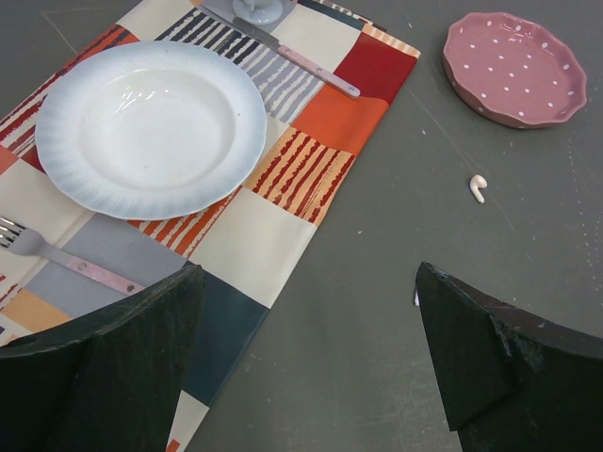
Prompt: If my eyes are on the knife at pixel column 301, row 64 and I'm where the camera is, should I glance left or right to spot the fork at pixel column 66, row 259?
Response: left

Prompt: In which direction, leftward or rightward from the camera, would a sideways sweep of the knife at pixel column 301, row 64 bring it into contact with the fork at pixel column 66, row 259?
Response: leftward

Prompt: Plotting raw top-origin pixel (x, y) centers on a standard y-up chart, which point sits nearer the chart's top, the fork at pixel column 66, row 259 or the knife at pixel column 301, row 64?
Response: the fork

